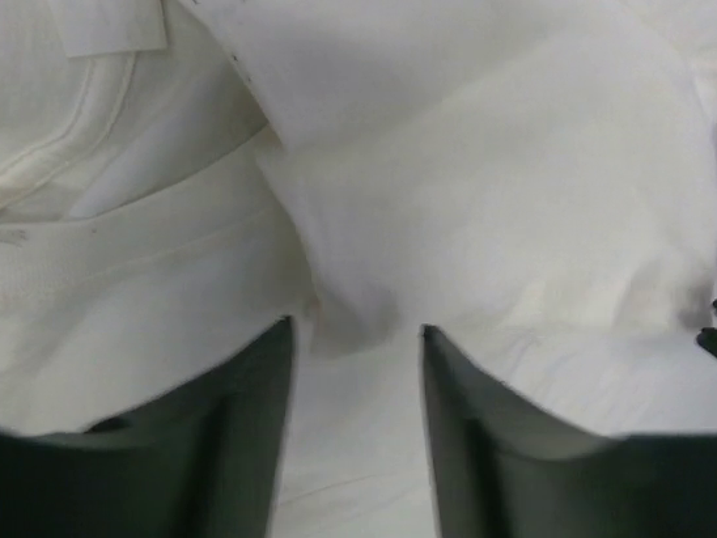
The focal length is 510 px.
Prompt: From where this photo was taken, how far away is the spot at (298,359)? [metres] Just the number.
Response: 0.20

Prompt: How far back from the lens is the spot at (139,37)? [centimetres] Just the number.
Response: 13

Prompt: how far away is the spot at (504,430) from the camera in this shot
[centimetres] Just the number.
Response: 7

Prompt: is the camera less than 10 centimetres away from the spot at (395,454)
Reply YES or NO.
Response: NO

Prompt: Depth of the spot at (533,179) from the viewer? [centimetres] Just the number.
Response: 20

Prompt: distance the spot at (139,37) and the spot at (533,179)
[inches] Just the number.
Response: 6

